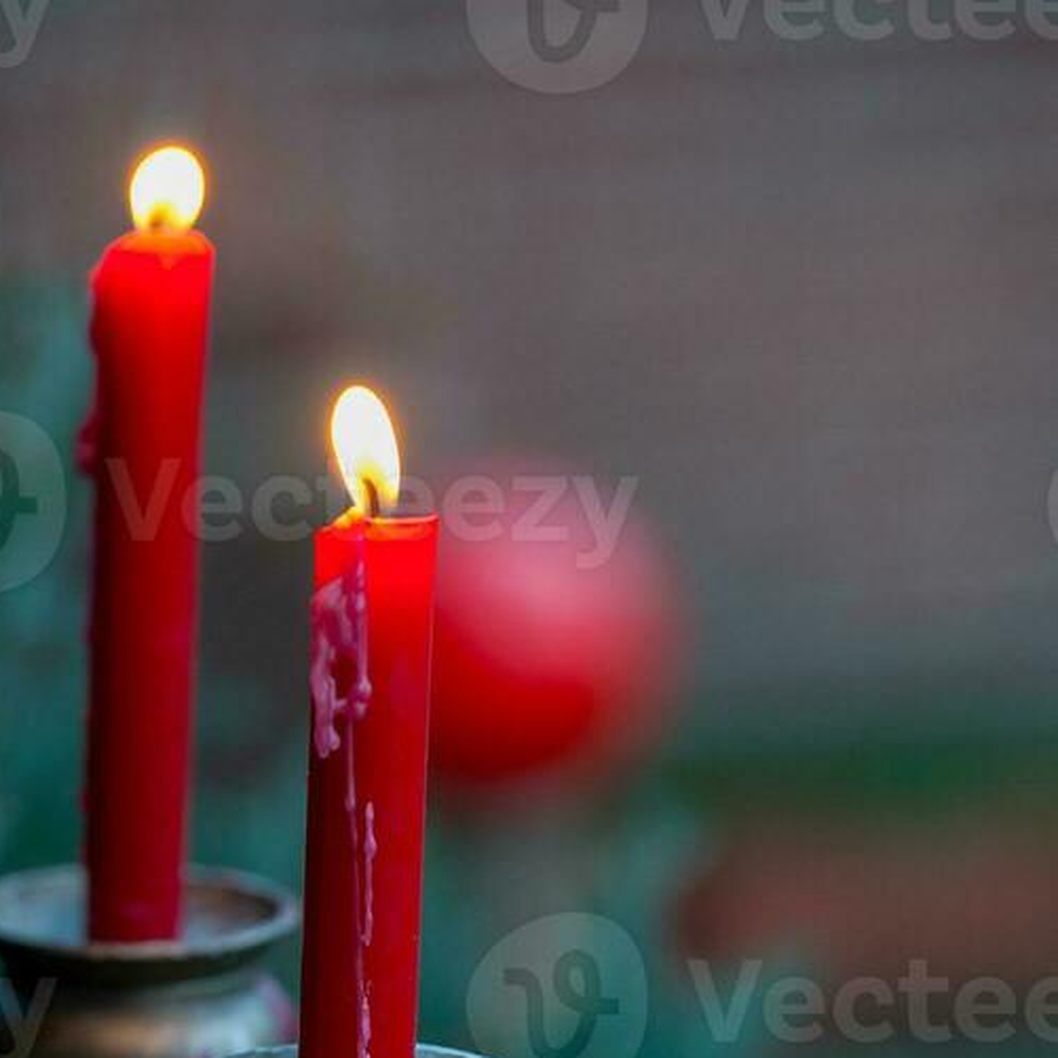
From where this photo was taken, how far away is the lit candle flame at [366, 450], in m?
~0.647 m

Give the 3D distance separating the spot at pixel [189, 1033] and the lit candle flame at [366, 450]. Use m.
~0.110 m

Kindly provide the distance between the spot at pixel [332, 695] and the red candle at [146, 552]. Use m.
~0.098 m

